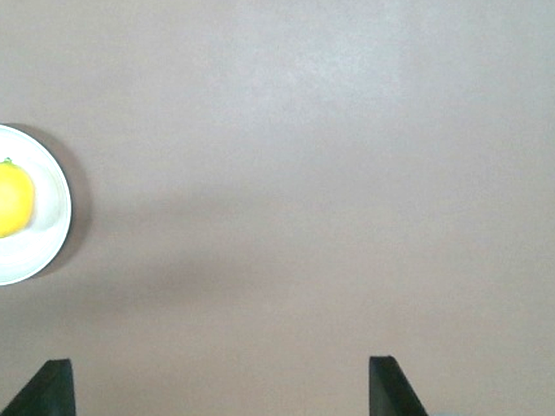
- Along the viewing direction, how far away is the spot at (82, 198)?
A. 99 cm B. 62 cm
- B
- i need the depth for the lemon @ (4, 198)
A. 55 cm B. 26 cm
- A
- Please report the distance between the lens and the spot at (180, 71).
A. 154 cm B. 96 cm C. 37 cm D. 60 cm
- D
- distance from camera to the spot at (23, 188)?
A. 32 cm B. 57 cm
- B
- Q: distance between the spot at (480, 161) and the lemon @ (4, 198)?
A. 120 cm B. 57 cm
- B
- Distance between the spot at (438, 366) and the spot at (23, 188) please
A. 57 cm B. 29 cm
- A
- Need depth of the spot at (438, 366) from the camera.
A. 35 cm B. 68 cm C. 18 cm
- B
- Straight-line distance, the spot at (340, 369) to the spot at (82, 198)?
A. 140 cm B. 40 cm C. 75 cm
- B
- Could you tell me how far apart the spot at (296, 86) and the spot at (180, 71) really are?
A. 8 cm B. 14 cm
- B
